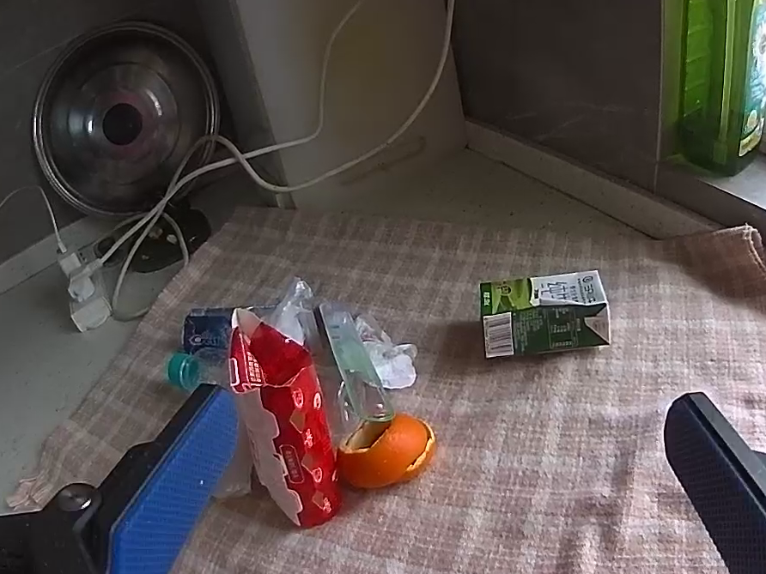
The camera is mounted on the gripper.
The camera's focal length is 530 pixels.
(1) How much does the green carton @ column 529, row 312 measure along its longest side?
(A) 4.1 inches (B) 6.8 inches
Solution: A
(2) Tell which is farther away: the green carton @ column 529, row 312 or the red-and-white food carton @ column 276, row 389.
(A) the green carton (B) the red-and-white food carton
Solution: A
